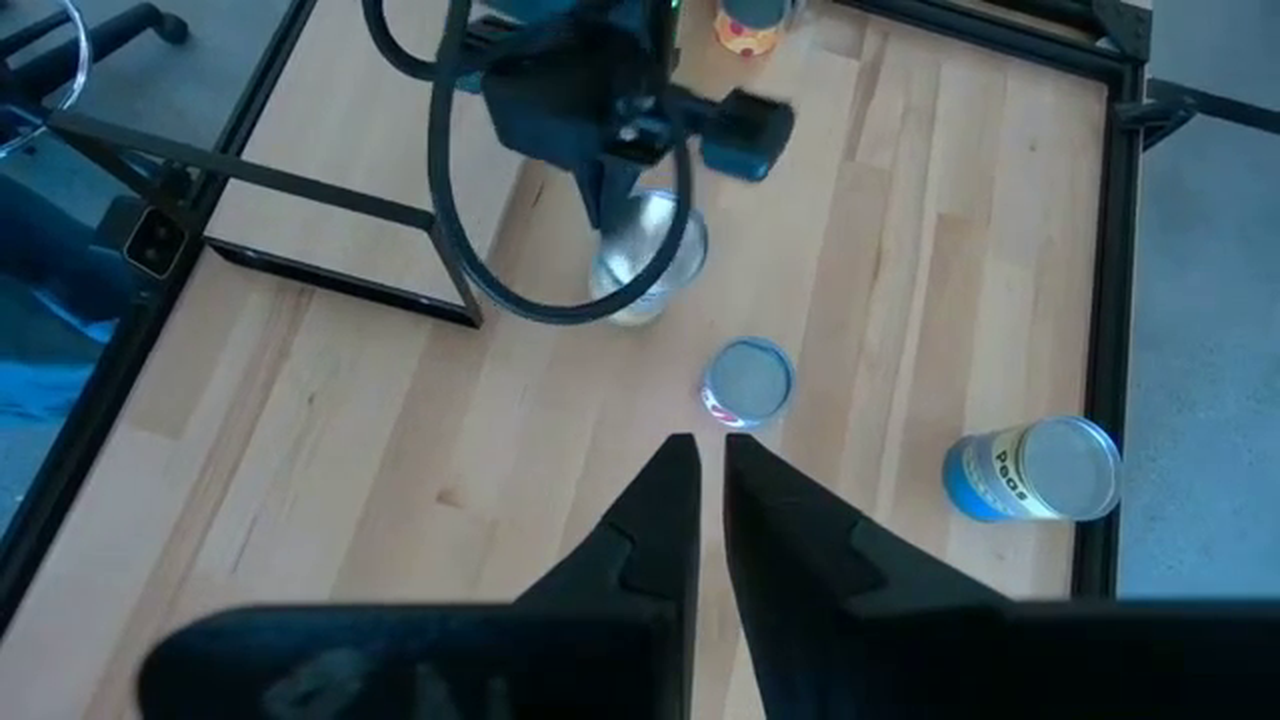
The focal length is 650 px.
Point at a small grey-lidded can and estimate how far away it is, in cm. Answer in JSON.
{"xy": [749, 379], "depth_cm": 48.8}
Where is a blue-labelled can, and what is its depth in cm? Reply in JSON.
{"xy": [1033, 471], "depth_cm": 41.6}
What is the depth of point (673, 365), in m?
0.511
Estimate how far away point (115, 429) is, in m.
0.462
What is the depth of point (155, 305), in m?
0.479
